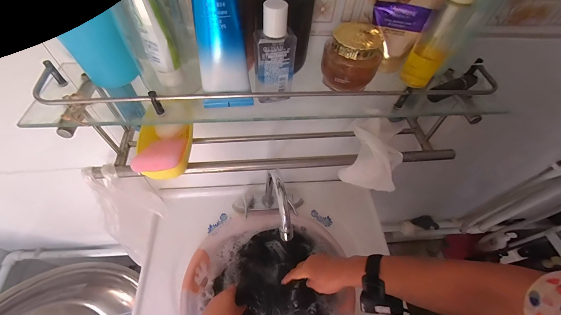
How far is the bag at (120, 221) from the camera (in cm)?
46.4
